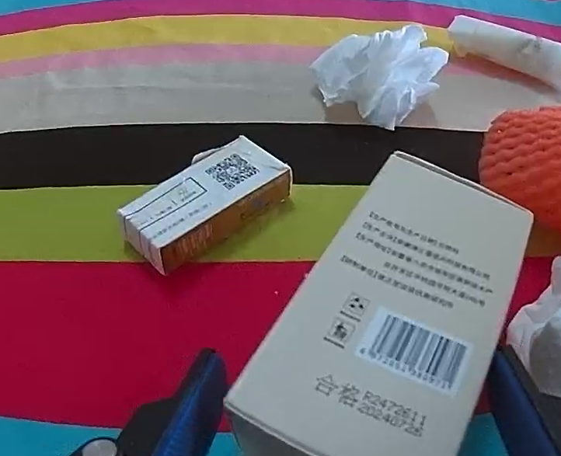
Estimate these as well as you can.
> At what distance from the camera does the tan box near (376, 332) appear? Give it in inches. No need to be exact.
4 inches
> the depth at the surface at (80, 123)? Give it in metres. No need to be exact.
0.24 metres
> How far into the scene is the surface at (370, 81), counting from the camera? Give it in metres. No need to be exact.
0.23 metres
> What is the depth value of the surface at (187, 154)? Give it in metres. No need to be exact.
0.23 metres
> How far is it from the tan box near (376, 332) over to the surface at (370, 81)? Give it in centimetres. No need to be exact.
16 centimetres
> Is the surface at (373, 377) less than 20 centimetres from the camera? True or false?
true
